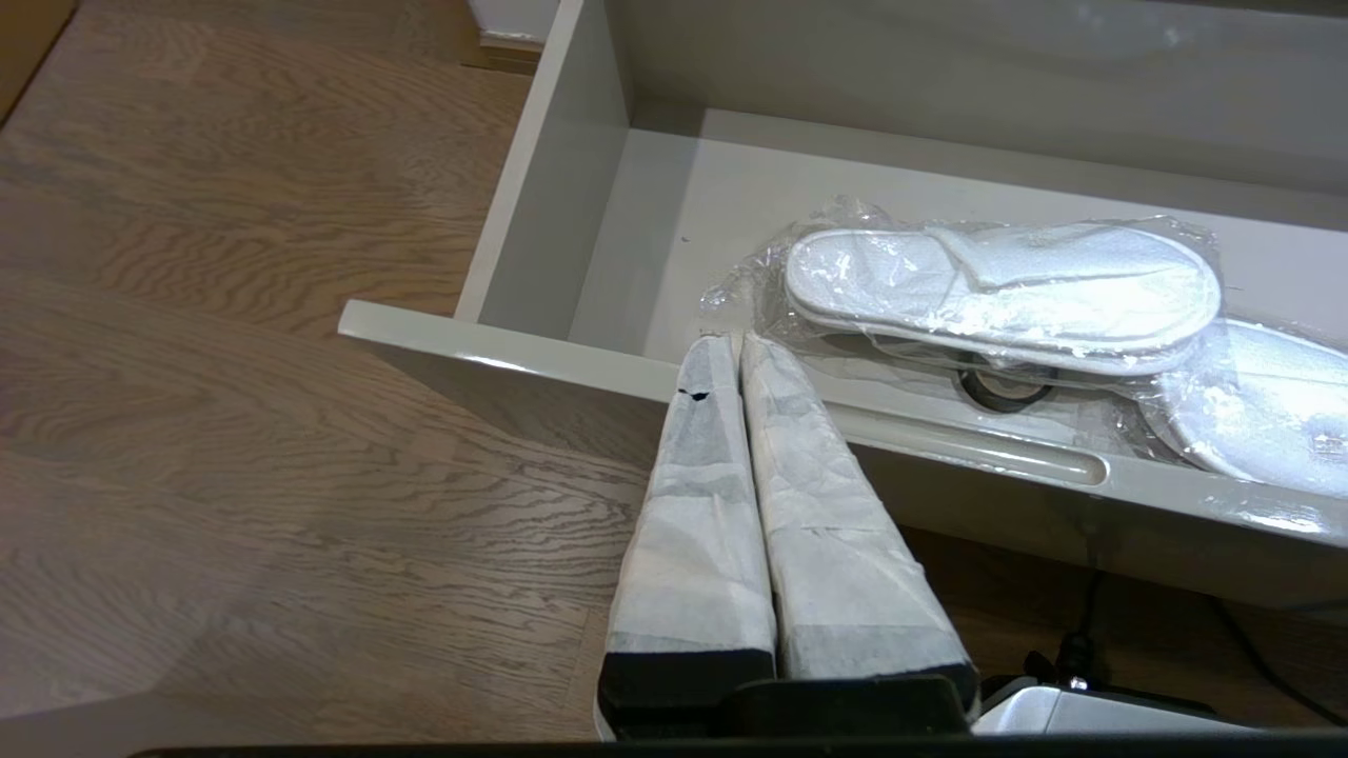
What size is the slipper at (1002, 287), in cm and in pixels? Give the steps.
True size ≈ 27.7 cm
Endpoints: (787, 262), (1217, 312)
Size in pixels = √((1217 - 787)² + (312 - 262)²) = 433 px
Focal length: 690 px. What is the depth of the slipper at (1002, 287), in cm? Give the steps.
Depth = focal length · true size / size in pixels = 690 · 27.7 / 433 = 44.1 cm
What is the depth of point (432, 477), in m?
0.938
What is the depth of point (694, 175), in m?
0.570
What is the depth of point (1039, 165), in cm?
53.9
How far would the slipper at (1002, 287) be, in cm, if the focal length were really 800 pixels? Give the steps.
Depth = focal length · true size / size in pixels = 800 · 27.7 / 433 = 51.2 cm
